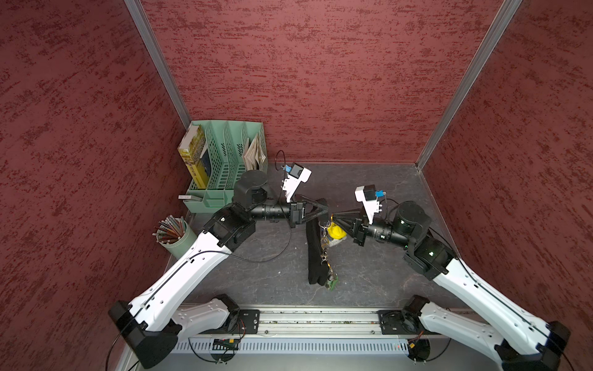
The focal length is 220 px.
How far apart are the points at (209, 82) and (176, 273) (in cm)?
78.6
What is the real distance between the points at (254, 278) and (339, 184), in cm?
59.7
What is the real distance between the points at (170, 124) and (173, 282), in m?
0.769
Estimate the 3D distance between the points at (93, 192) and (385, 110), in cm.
108.2
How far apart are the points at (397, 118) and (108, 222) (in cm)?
116.0
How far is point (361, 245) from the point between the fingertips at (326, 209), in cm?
12.4
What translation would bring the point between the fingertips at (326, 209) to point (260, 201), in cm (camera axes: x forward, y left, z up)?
-7.7, 15.4, 2.5
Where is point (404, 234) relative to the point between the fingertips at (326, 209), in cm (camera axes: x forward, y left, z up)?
-5.7, -17.2, -5.1
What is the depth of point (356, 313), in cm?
79.1
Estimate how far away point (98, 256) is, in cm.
61.6
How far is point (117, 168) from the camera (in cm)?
67.1
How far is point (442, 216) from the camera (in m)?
1.085
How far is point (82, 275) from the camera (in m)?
0.571
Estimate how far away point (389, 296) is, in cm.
81.3
